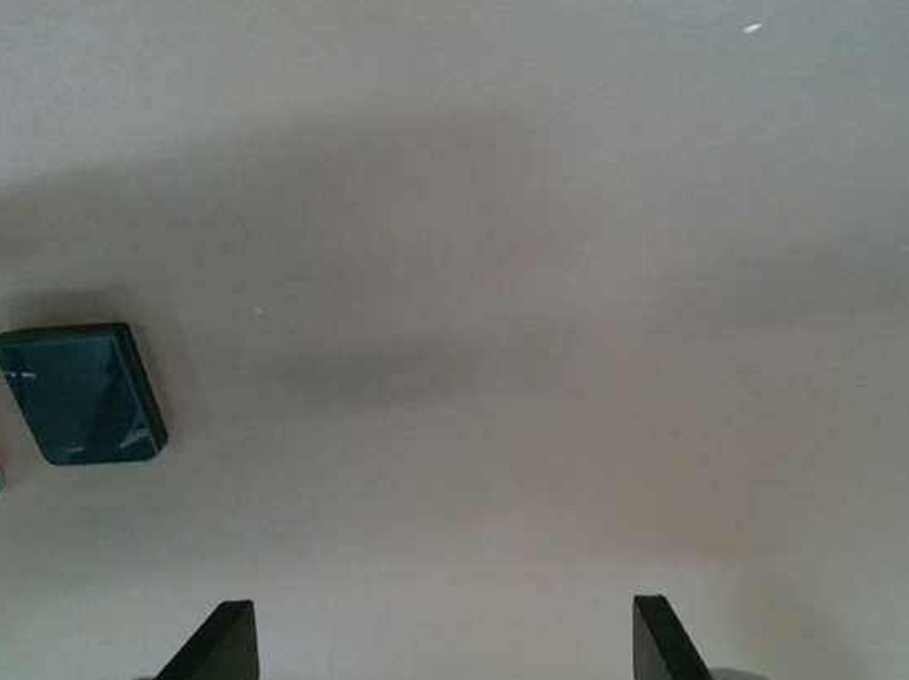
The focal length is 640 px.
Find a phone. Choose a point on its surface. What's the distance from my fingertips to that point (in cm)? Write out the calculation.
Where the fingertips would meet: at (445, 609), depth ~ 16.4 cm
Phone: at (80, 391), depth ~ 35.5 cm
Forward = object depth - fingertip depth = 35.5 - 16.4 = 19.1 cm
Right of the fingertips ~ -21.7 cm
Down from the fingertips ~ -5.2 cm
Total distance = sqrt(forward**2 + right**2 + down**2) = sqrt(19.1**2 + (-21.7)**2 + (-5.2)**2) = 29.4 cm
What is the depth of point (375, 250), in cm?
32.9
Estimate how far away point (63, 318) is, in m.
0.353
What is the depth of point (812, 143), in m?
0.298
